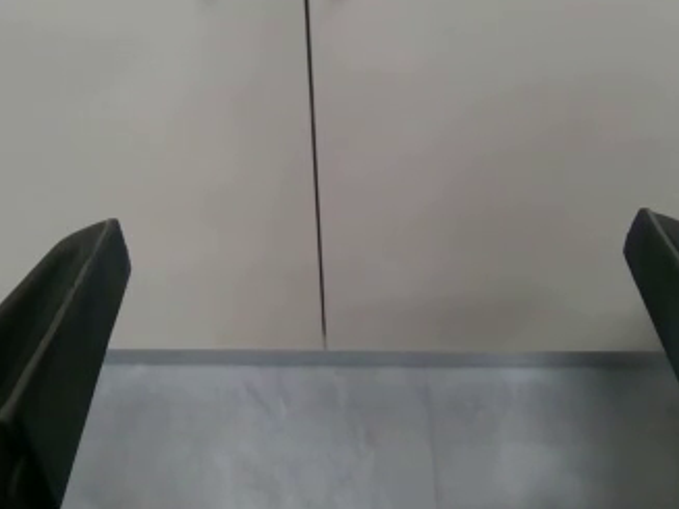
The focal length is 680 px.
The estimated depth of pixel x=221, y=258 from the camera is 57.0 centimetres.
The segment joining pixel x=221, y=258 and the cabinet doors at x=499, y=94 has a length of 26.3 centimetres.
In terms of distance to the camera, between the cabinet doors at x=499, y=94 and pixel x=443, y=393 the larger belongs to pixel x=443, y=393.
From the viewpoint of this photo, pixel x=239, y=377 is 78.2 centimetres away.
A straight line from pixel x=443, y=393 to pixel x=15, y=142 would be 51.9 centimetres long.
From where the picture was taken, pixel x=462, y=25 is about 40.8 centimetres away.
